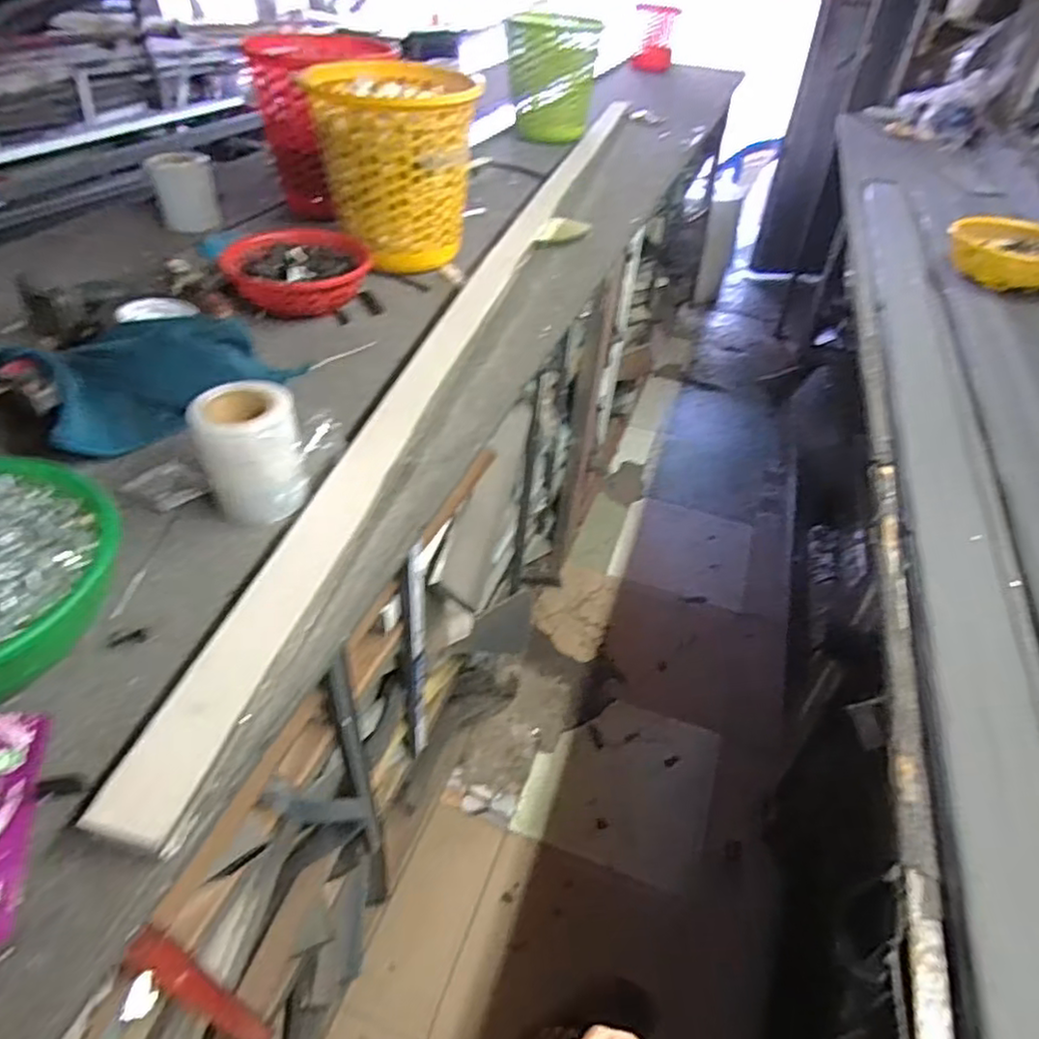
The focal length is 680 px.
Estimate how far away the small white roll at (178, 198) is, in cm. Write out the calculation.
Edge pixels: (183, 151), (184, 234)
Actual span ≈ 13.4 cm
Span in the image = √((184 - 183)² + (234 - 151)²) = 83 px
Depth = focal length × actual span / span in the image = 680 × 13.4 / 83 = 109.8 cm
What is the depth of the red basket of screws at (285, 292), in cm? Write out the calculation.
Edge pixels: (218, 267), (372, 267)
Actual span ≈ 21.6 cm
Span in the image = 372 - 218 = 154 px
Depth = focal length × actual span / span in the image = 680 × 21.6 / 154 = 95.4 cm
